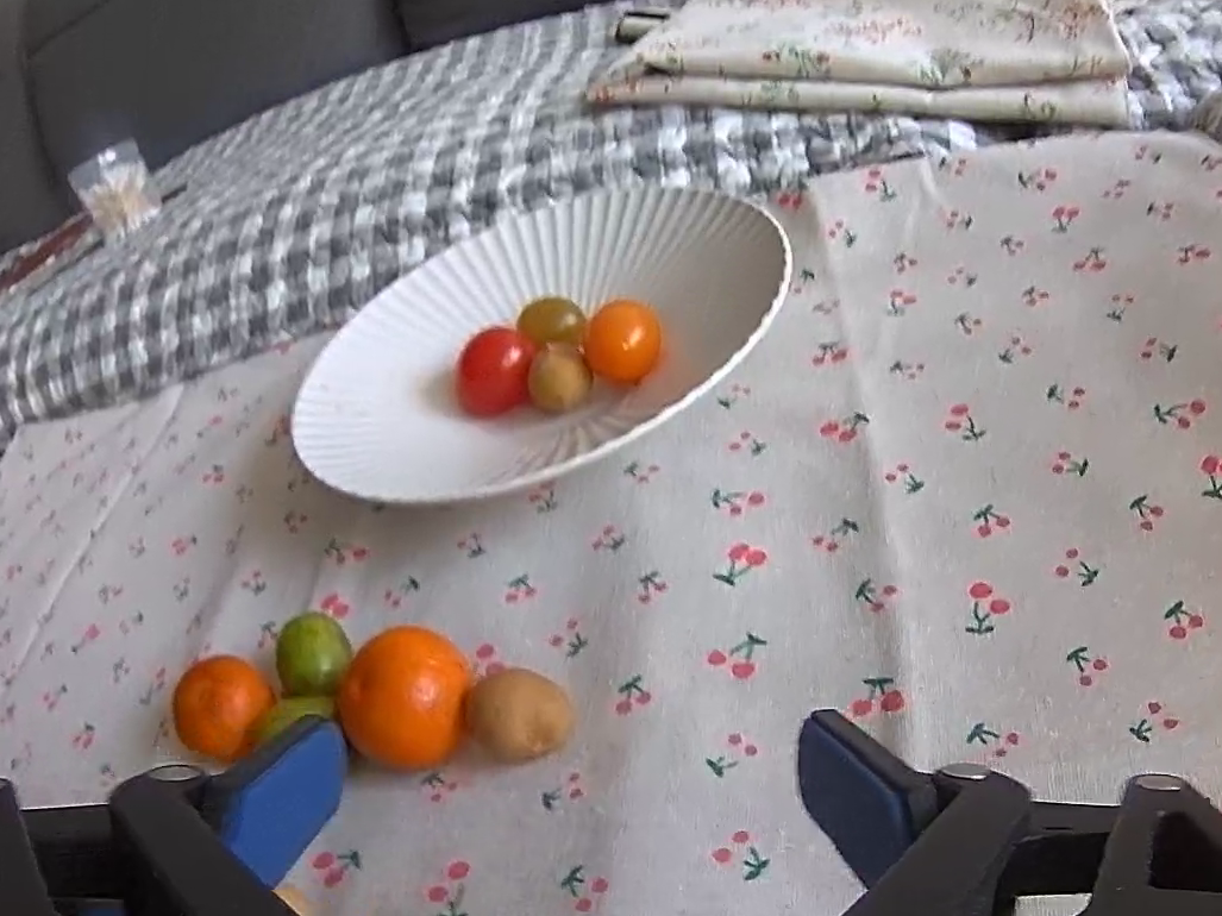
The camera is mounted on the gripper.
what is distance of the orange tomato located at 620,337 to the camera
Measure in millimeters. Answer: 336
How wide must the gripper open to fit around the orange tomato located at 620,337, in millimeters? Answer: 30
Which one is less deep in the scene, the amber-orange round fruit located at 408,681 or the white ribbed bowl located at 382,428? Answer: amber-orange round fruit
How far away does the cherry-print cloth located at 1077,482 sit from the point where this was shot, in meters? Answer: 0.241
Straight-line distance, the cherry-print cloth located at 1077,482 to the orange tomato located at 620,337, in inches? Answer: 6.9
